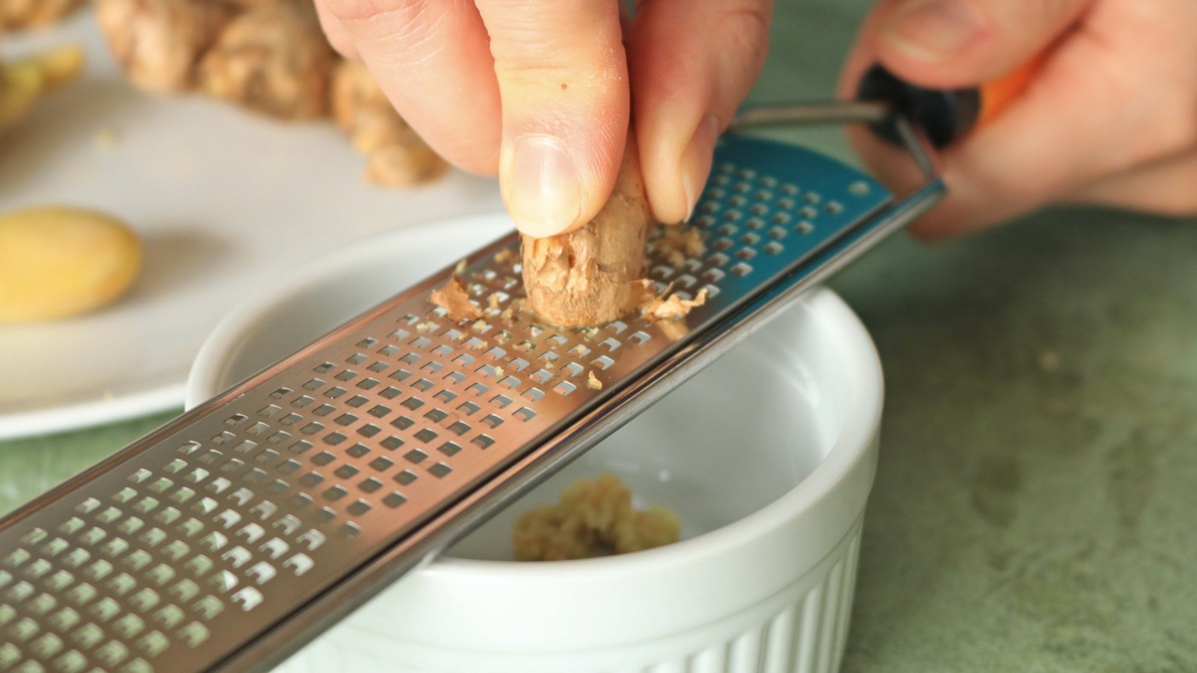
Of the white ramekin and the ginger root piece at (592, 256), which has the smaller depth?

The white ramekin is closest.

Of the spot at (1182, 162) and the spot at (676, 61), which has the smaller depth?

The spot at (676, 61) is closest.

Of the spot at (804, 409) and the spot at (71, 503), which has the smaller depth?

The spot at (71, 503) is closest.

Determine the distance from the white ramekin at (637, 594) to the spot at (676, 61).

~8.1 cm

